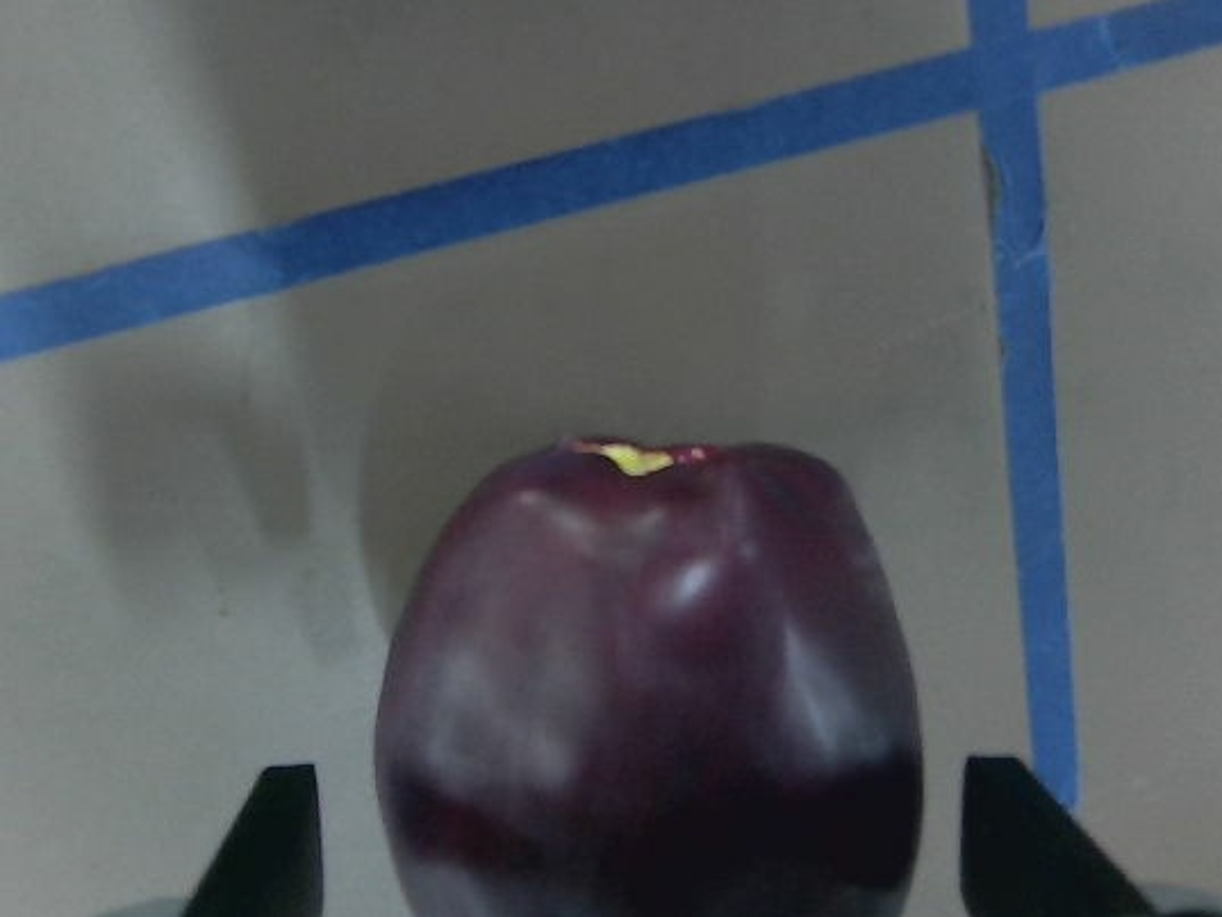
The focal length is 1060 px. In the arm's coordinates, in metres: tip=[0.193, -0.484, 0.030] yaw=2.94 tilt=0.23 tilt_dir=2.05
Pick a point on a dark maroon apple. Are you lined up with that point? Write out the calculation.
Dark maroon apple: pixel (649, 676)
Where the gripper would land: (634, 783)
Offset right in the picture: about -0.001 m
Offset up in the picture: about 0.026 m
Picture right, in the arm's axes = (cos(yaw), sin(yaw)) = (cos(2.94), sin(2.94)) = (-0.980, 0.200)
Picture up, in the arm's axes = (-sin(yaw), cos(yaw)) = (-0.200, -0.980)
Move = offset right * picture right + offset up * picture up = -0.001 * (-0.980, 0.200) + 0.026 * (-0.200, -0.980) = (-0.004, -0.026) m
Target = tip + move = (0.193, -0.484) + (-0.004, -0.026) = (0.189, -0.510) m
Distance to move = sqrt((-0.004)^2 + (-0.026)^2) = 0.026 m
Lined up (within 0.02 m)? 0.026 >= 0.02, so no
